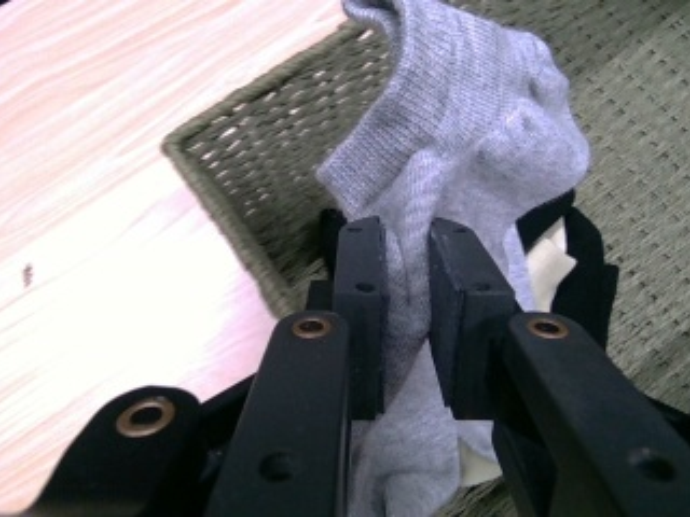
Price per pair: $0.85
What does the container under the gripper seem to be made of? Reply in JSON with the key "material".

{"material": "woven strands, like wicker or cord"}

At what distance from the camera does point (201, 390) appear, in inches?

11.5

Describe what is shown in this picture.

A black two-jaw gripper holds a soft grey knitted garment, likely a sock, above a woven basket with black and cream fabric in it, next to a pale wood-grain surface.

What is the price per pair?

$0.85

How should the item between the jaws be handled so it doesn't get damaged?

Grip firmly, without stretching it

